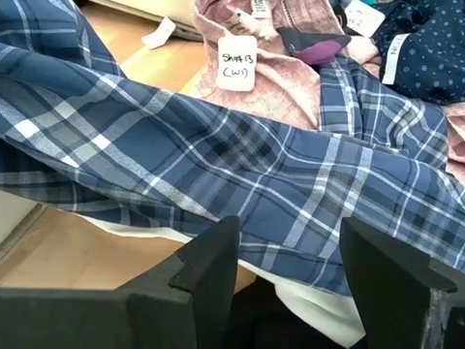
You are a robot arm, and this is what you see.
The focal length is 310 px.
Relative to the white paper tag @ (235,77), the blue checked cloth @ (102,145) is on the left in the image.
toward the blue checked cloth @ (102,145), the camera-relative depth direction for the white paper tag: closer
Looking at the image, the white paper tag is positioned relative to the blue checked cloth @ (102,145) in this vertical direction: up.
